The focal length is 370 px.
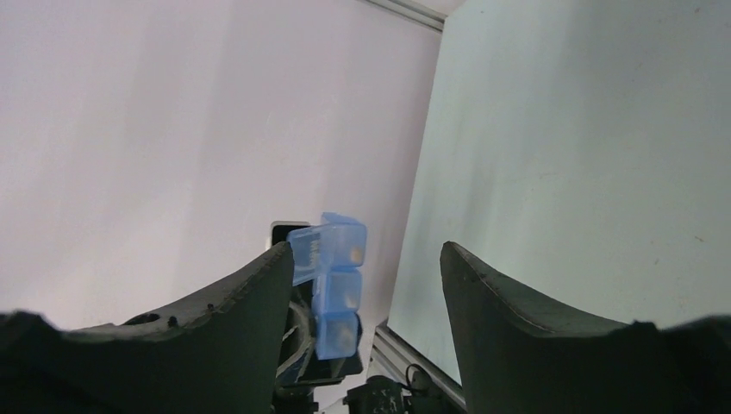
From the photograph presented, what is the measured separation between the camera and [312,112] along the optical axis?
796mm

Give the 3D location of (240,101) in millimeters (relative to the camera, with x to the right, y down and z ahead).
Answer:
(-260, -217, 748)

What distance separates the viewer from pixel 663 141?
0.341 meters

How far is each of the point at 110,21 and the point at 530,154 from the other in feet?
2.500

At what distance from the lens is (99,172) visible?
67.0cm

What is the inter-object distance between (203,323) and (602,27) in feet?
1.728

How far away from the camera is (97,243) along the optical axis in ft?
2.197

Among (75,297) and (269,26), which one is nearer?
(75,297)

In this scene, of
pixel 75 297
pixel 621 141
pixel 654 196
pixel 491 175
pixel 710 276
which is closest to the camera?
pixel 710 276

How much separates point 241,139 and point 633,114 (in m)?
0.649

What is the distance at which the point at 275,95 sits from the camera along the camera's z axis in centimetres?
77.1

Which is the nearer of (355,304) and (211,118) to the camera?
(355,304)

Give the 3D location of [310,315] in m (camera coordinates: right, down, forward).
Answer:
(-0.037, 0.069, 0.239)

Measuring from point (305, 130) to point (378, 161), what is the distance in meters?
0.177

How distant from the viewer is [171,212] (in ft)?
2.328

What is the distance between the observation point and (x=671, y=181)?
0.327 metres

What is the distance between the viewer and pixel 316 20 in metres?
0.797
